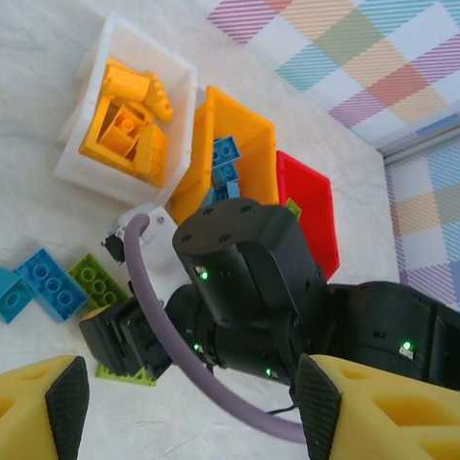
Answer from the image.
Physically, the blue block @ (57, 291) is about 6.3 cm in length.
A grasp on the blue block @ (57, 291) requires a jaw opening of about 3.4 cm.
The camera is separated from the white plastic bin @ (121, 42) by 41.5 cm.
